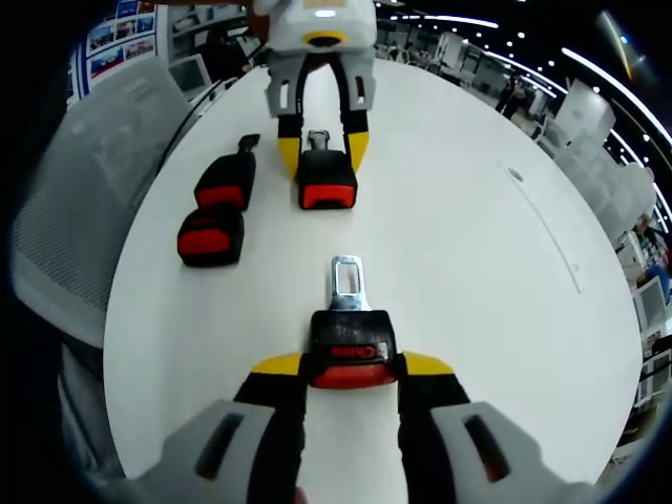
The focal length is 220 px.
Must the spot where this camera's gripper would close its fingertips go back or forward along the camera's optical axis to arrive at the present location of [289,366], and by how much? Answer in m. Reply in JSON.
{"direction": "back", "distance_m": 0.039}

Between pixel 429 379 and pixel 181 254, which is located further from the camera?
pixel 181 254

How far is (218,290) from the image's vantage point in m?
0.146

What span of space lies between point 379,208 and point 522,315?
0.185m

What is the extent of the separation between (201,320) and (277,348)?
61 mm

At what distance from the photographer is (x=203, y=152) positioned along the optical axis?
0.778 feet

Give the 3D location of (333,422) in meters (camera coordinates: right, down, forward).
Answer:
(-0.006, 0.102, 0.109)

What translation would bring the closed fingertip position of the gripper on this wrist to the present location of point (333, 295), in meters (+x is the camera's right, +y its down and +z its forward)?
(-0.010, -0.037, 0.017)

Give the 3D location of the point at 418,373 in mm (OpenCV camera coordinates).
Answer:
(32, 50, 82)

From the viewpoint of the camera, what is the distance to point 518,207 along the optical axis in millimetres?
264

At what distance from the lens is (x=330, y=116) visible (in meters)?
0.323

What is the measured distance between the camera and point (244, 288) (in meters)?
0.150

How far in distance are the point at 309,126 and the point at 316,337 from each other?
300 millimetres

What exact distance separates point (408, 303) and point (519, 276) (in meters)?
0.149

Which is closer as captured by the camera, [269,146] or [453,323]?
[453,323]

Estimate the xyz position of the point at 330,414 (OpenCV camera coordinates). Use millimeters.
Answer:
(-8, 97, 112)

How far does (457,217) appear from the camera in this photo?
220 millimetres

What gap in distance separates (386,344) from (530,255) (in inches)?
9.64

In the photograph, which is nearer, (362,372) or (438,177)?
(362,372)

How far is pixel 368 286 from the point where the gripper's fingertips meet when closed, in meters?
0.057

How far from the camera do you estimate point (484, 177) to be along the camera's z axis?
11.31 inches

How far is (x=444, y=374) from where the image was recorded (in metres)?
0.078

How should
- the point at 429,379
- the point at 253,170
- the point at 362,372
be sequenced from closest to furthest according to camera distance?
the point at 429,379 → the point at 362,372 → the point at 253,170

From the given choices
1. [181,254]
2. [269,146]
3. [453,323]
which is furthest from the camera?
[269,146]

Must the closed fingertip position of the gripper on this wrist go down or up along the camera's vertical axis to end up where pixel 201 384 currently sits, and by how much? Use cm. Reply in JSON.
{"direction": "down", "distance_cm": 2.3}

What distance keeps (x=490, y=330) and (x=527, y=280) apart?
0.097m

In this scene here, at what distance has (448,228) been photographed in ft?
0.686
